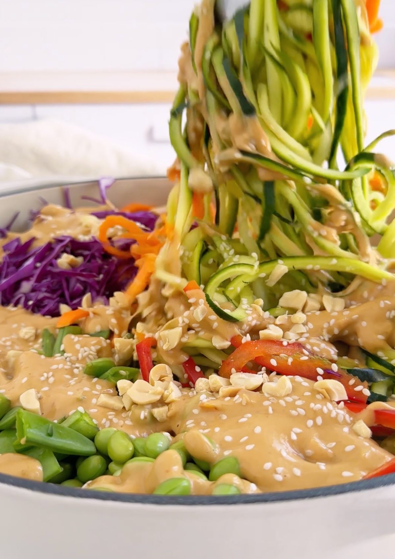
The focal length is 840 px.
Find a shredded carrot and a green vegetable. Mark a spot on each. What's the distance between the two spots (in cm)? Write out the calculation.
Shredded carrot: at (141, 277), depth ≈ 46.3 cm
Green vegetable: at (51, 435), depth ≈ 34.5 cm
Offset in the image plane ≈ 7.2 cm
Depth offset = 46.3 − 34.5 = 11.8 cm
Distance = √(offset in the image plane² + depth offset²) = √(7.2² + 11.8²) = 13.8 cm
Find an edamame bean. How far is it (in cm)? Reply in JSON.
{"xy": [174, 487], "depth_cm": 30.6}
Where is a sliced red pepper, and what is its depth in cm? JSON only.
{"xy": [288, 366], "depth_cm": 37.9}
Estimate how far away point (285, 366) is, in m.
0.380
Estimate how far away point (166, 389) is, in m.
0.381
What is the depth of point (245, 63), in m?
0.393
